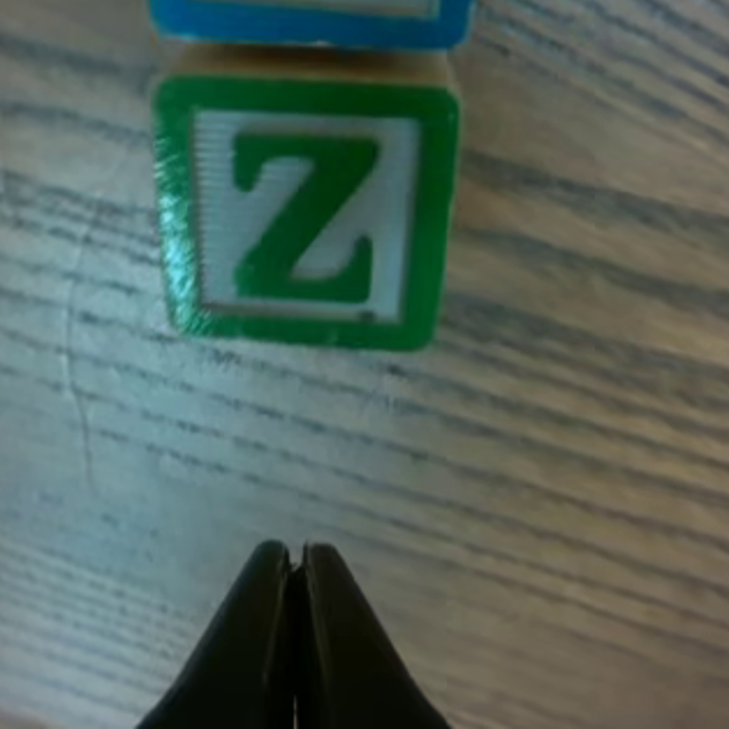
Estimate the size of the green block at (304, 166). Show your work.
Real span ≈ 3.1 cm
Opposite edges: (297, 343), (309, 54)
Apparent span = √((309 − 297)² + (343 − 54)²) = 289 px
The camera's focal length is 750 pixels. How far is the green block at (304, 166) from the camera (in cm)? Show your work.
Depth = focal length × real span / apparent span = 750 × 3.1 / 289 = 8.0 cm
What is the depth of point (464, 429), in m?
0.126
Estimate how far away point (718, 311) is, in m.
0.111
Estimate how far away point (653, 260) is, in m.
0.108
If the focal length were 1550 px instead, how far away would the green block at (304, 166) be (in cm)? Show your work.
Depth = focal length × real span / apparent span = 1550 × 3.1 / 289 = 16.6 cm
